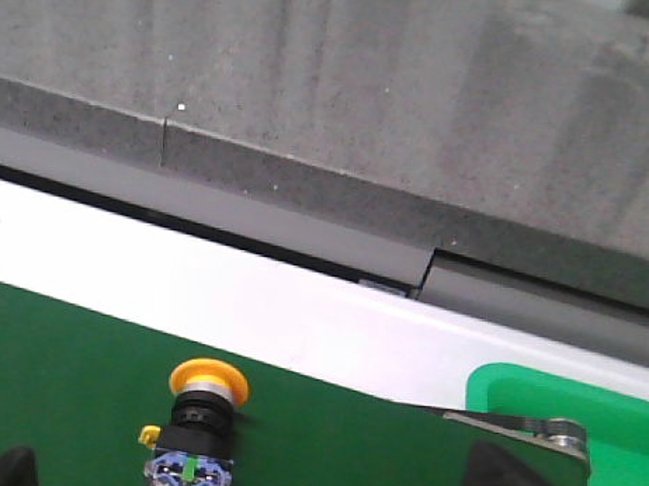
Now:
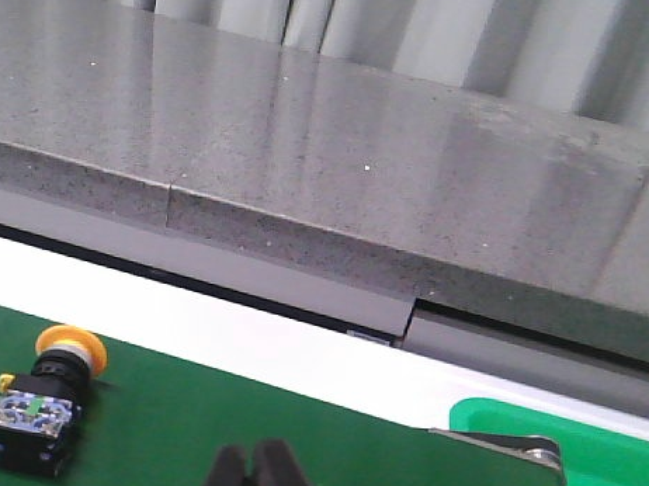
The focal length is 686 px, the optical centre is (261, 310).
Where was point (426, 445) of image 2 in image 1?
[440, 435]
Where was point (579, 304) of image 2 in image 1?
[617, 257]
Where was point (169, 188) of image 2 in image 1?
[164, 125]
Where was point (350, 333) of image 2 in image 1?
[363, 283]
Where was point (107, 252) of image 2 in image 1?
[94, 190]
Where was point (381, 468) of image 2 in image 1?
[390, 463]
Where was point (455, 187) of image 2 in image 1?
[485, 113]
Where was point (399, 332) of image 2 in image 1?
[416, 282]
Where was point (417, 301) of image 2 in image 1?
[437, 250]
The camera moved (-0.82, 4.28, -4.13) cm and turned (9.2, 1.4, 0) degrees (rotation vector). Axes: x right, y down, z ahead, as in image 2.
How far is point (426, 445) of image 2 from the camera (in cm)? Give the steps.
Match in image 1: (440, 435)
Lens distortion: small
Corrected for the turn = (440, 435) rotated by (-9.2, -1.4, 0) degrees = (430, 552)
Parallax in y = 552 − 445 = 107 px
Pixels from centre = 552 − 310 = 242 px
Depth = (focal length × move down − pixels from centre × move ahead) ÷ parallax = (686 × 4.28 − 242 × (-4.13)) ÷ 107 = (2936.08 − (-999.46)) ÷ 107 = 3935.54 ÷ 107 = 36.8 cm
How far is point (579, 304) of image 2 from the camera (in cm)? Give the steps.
Match in image 1: (617, 257)
Lens distortion: small
Corrected for the turn = (617, 257) rotated by (-9.2, -1.4, 0) degrees = (596, 367)
Parallax in y = 367 − 304 = 63 px
Pixels from centre = 367 − 310 = 57 px
Depth = (focal length × move down − pixels from centre × move ahead) ÷ parallax = (686 × 4.28 − 57 × (-4.13)) ÷ 63 = (2936.08 − (-235.41)) ÷ 63 = 3171.49 ÷ 63 = 50.3 cm
